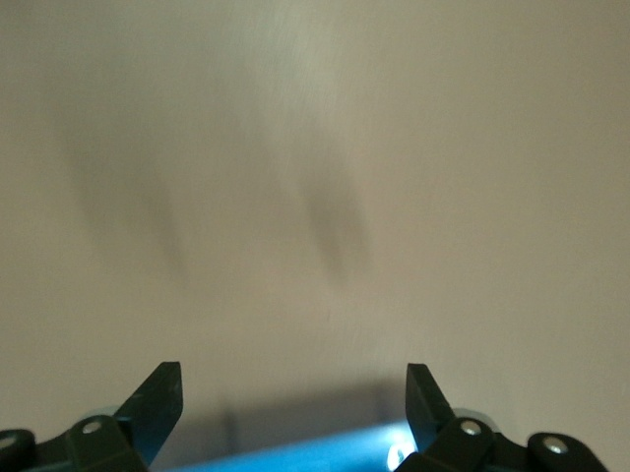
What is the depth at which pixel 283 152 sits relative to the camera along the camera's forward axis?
0.756 feet

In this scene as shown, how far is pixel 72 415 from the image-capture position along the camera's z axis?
0.231 m

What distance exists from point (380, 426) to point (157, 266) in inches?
6.67

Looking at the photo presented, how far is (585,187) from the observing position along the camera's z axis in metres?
0.237

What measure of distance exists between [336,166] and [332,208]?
2.6cm

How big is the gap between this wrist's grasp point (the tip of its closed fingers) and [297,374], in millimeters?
73

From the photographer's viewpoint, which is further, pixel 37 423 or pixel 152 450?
pixel 37 423

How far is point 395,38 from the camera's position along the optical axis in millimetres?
230

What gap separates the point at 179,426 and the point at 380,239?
16.9cm

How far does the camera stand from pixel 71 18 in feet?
0.734

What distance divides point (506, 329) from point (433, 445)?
17.1 cm

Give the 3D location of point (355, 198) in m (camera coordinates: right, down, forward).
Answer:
(0.023, -0.026, 0.233)

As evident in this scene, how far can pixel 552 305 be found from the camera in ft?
0.784

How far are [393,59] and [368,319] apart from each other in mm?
159

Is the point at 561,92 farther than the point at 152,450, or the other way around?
the point at 561,92

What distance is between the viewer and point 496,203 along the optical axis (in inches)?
9.28

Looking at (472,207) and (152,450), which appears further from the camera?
(472,207)

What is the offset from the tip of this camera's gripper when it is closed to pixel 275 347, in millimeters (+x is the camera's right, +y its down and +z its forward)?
(-16, 4, 69)

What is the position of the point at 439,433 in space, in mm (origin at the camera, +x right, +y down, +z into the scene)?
(34, 55, 108)

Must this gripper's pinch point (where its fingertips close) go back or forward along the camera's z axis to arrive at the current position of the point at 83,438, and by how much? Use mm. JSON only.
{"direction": "back", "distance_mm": 64}

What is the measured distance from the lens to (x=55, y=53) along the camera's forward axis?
8.82 inches

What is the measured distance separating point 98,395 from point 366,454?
16.6cm

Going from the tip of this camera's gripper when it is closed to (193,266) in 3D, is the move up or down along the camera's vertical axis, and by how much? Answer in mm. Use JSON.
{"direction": "up", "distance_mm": 46}

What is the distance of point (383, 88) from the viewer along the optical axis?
231 mm

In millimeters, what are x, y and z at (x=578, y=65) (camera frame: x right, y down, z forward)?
(162, -109, 235)
